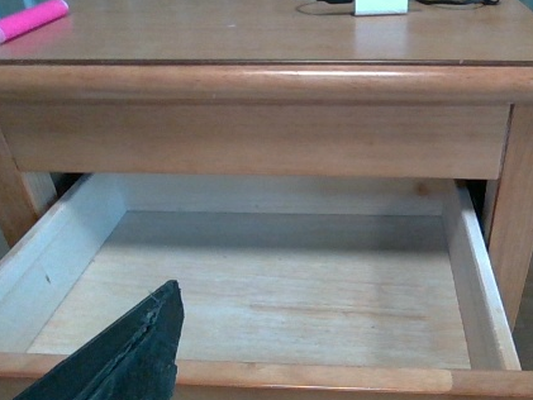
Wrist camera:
Trimming one side off the image so that the part of the drawer located at x=347, y=351 is cut out, which side goes, the right or left?
a: right
b: left
a
The pink marker located at x=18, y=23 would fall on which page of a book spread, right or left, if the image is printed mirrored?
a: right
b: left
a
